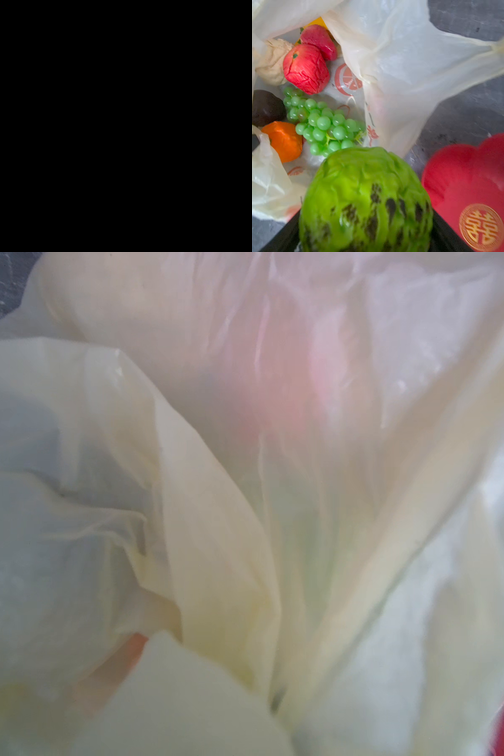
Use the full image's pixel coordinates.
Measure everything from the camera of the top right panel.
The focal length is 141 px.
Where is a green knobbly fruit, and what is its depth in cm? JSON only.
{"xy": [365, 196], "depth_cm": 5.8}
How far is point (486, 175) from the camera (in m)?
0.22
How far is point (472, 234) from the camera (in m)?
0.21
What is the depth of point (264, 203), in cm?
17.7
